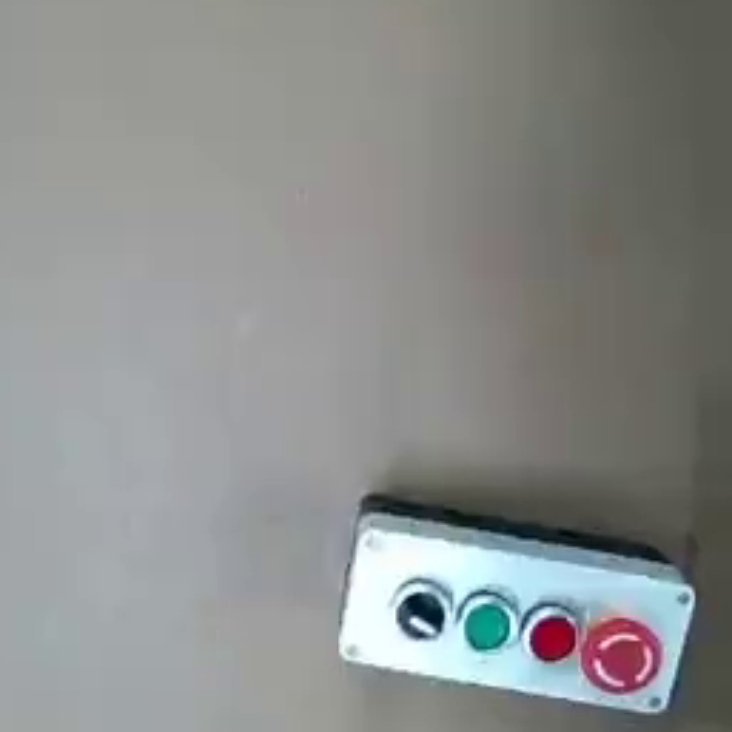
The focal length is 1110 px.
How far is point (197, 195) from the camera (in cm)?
58.1
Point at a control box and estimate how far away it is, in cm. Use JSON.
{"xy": [459, 599], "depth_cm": 55.0}
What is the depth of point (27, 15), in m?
0.564
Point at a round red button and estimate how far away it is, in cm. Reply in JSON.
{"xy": [625, 650], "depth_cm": 53.5}
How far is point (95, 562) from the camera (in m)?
0.622
